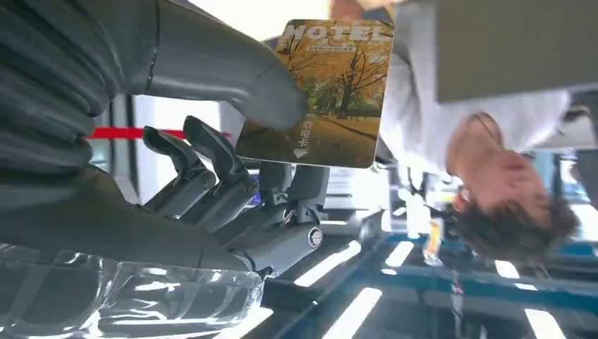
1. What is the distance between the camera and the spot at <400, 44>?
29.8in, roughly.
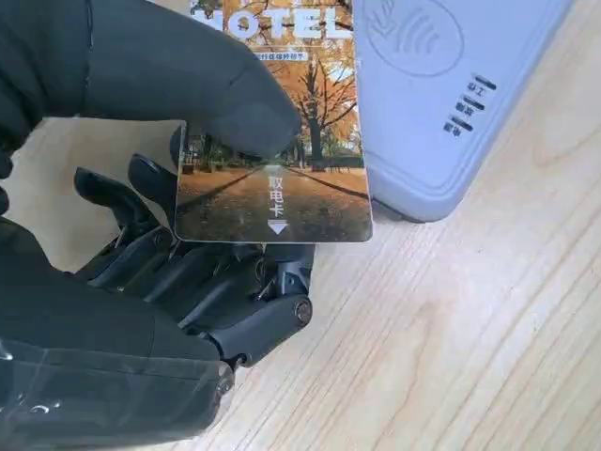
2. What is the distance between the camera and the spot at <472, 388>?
6.2in, roughly.
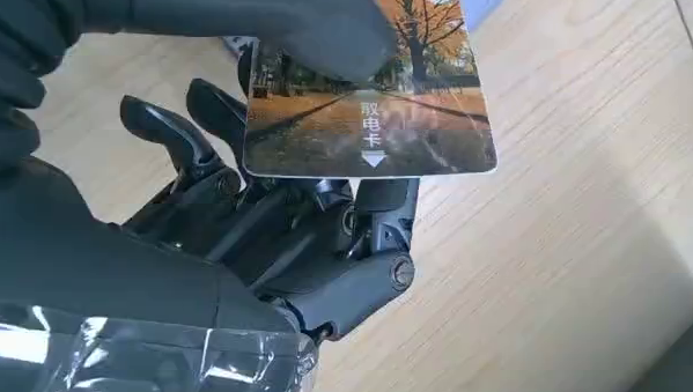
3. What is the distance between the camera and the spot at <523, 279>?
12.1in, roughly.
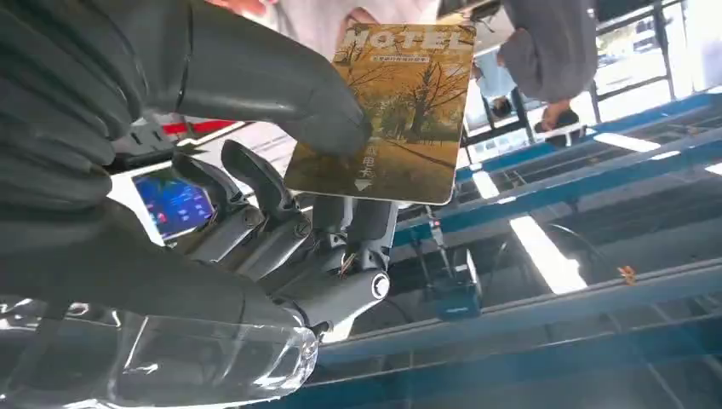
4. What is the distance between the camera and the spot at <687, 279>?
76.6in, roughly.
